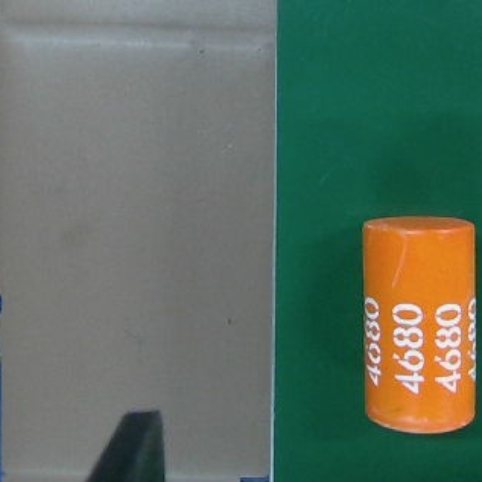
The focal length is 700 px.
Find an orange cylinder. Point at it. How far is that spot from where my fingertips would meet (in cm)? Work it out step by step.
Where the fingertips would meet: at (376, 429), depth: about 16.0 cm
Orange cylinder: at (418, 257), depth: about 27.1 cm
Forward = object depth - fingertip depth = 27.1 - 16.0 = 11.1 cm
Right of the fingertips: about 2.4 cm
Down from the fingertips: about -2.4 cm
Straight-line distance = sqrt(forward^2 + right^2 + down^2) = sqrt(11.1^2 + 2.4^2 + (-2.4)^2) = 11.6 cm
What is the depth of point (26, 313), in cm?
38.4
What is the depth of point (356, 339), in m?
0.312
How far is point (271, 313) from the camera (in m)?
0.383
